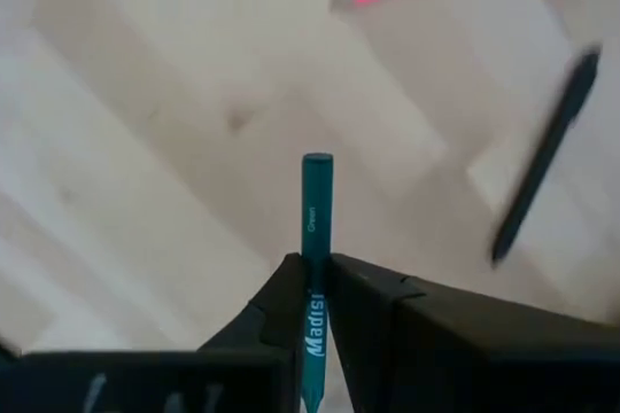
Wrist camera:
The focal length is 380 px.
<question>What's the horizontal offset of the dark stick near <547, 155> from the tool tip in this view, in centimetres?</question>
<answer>Right: 15.7 cm.</answer>
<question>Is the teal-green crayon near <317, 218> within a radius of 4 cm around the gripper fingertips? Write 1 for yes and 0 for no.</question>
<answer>1</answer>
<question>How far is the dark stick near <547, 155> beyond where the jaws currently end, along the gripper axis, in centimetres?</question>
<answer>13.9 cm.</answer>
